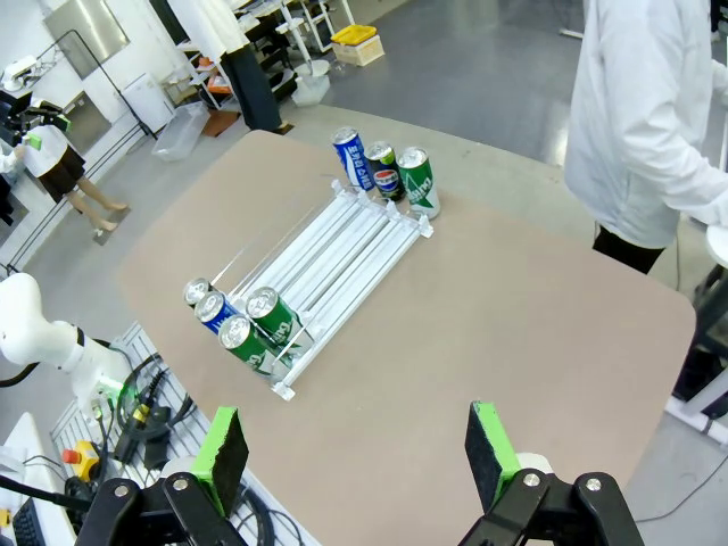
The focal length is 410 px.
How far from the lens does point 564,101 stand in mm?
2111

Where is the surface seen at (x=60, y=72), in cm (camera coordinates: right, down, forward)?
(-285.9, -196.4, 275.7)

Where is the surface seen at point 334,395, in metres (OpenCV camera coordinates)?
(-0.044, 0.171, 0.599)

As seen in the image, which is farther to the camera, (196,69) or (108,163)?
(108,163)

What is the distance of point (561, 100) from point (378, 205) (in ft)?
6.61

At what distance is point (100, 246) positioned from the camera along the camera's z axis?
9.265 feet

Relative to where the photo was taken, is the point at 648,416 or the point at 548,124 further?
the point at 548,124

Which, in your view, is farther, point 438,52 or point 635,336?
point 438,52

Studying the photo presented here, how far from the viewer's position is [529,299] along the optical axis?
58.5cm

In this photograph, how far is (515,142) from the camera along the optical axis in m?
2.02

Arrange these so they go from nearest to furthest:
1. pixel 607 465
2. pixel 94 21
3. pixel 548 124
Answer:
pixel 607 465 < pixel 548 124 < pixel 94 21

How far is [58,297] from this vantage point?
8.785 ft

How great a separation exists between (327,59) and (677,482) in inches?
144.62

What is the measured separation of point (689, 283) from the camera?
1.34 meters

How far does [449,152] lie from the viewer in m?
2.11

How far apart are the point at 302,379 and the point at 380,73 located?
282.1cm

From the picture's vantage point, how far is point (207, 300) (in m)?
0.58

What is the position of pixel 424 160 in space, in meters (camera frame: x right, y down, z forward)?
(0.096, -0.191, 0.634)

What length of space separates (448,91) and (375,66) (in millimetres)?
801

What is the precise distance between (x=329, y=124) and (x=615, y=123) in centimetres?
231.0

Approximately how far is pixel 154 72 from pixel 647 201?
4386mm

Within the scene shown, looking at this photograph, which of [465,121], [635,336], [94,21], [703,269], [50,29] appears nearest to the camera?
[635,336]

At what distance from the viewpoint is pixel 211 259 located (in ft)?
2.82
